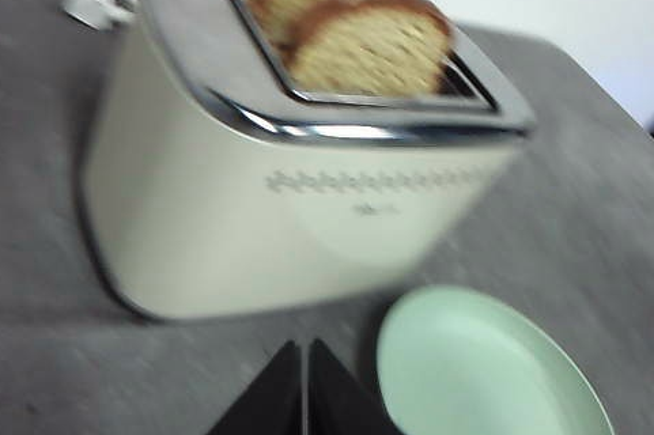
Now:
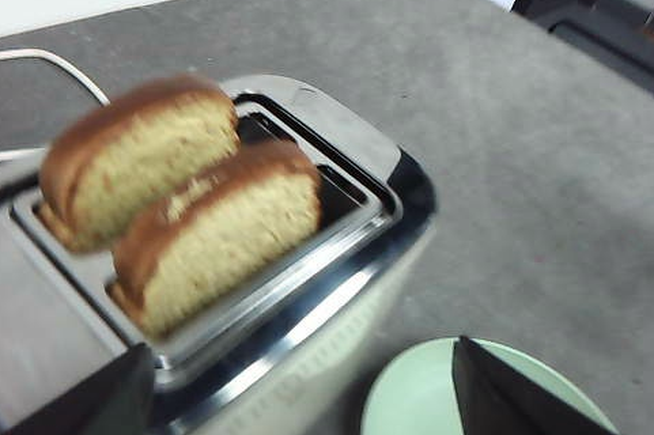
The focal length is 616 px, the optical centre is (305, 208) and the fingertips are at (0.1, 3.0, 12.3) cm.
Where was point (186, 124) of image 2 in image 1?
out of view
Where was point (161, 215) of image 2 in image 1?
[340, 0]
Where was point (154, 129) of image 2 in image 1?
out of view
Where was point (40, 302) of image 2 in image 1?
[228, 29]
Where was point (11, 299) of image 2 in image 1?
[211, 19]
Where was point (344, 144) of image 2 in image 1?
[471, 64]
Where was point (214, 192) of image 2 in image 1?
[382, 2]
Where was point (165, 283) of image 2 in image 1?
[320, 55]
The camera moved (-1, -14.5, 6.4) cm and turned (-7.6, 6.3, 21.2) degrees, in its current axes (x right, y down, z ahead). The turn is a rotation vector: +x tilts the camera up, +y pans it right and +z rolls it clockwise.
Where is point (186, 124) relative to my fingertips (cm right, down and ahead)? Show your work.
Same point in image 1: out of view, so can't triangulate
Estimated depth ≈ 29.0 cm
Right of the camera = (x − centre x) × depth ÷ focal length = (186 − 305) × 29.0 ÷ 616 = -5.6 cm
Down from the camera = (y − centre y) × depth ÷ focal length = (124 − 208) × 29.0 ÷ 616 = -4.0 cm
Offset = (right, down, depth) − fingertips = (-5.6, -4.0, 29.0) − (0.1, 3.0, 12.3) = (-5.7, -7.0, 16.7) cm
Between the fingers? no
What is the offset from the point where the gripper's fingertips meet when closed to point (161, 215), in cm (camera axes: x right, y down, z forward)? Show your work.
Same point in image 1: (340, 0)
Lens distortion: small
Corrected for the turn = (340, 0) rotated by (7.6, -6.3, -21.2) degrees = (176, -82)
Shift in y = -82 − 215 = -297 px
Pixels from centre = -82 − 208 = -290 px
Depth = (focal length × move down − pixels from centre × move ahead) ÷ shift = (616 × (-14.5) − (-290) × 6.4) ÷ (-297) = (-8932 − (-1856)) ÷ (-297) = -7076 ÷ (-297) = 23.8 cm
Right of the camera = (x − centre x) × depth ÷ focal length = (161 − 305) × 23.8 ÷ 616 = -5.6 cm
Down from the camera = (y − centre y) × depth ÷ focal length = (215 − 208) × 23.8 ÷ 616 = 0.3 cm
Offset = (right, down, depth) − fingertips = (-5.6, 0.3, 23.8) − (0.1, 3.0, 12.3) = (-5.7, -2.7, 11.5) cm
Between the fingers? no
